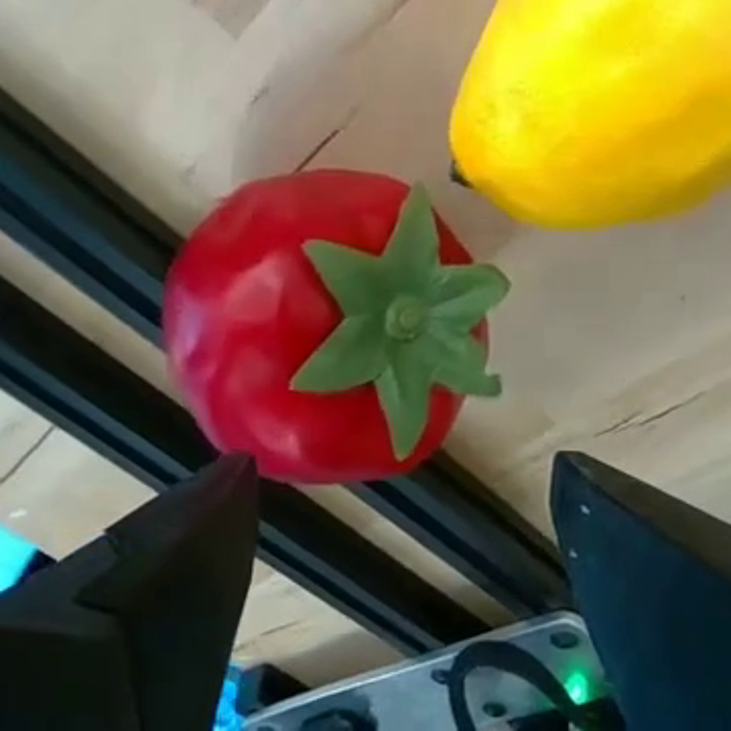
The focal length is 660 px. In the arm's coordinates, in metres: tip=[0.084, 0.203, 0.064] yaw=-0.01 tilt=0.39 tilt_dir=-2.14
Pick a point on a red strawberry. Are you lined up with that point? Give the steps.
Red strawberry: at (307, 323)
Where the gripper would land: (429, 413)
Gap right in the picture ≈ -0.023 m
Gap up in the picture ≈ 0.017 m
Picture right, in the arm's axes = (cos(yaw), sin(yaw)) = (cos(-0.01), sin(-0.01)) = (1.000, -0.010)
Picture up, in the arm's axes = (-sin(yaw), cos(yaw)) = (0.010, 1.000)
Move = gap right × picture right + gap up × picture up = -0.023 × (1.000, -0.010) + 0.017 × (0.010, 1.000) = (-0.023, 0.017) m
Target = tip + move = (0.084, 0.203) + (-0.023, 0.017) = (0.061, 0.220) m
Length of the move = √((-0.023)² + 0.017²) = 0.029 m
Lined up (within 0.02 m)? 0.029 ≥ 0.02, so no
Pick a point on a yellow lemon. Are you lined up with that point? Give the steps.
Yellow lemon: at (654, 92)
Where the gripper would land: (429, 413)
Gap right in the picture ≈ 0.027 m
Gap up in the picture ≈ 0.056 m
Picture right, in the arm's axes = (cos(yaw), sin(yaw)) = (cos(-0.01), sin(-0.01)) = (1.000, -0.010)
Picture up, in the arm's axes = (-sin(yaw), cos(yaw)) = (0.010, 1.000)
Move = gap right × picture right + gap up × picture up = 0.027 × (1.000, -0.010) + 0.056 × (0.010, 1.000) = (0.028, 0.056) m
Target = tip + move = (0.084, 0.203) + (0.028, 0.056) = (0.112, 0.259) m
Length of the move = √(0.028² + 0.056²) = 0.063 m
Lined up (within 0.02 m)? 0.063 ≥ 0.02, so no
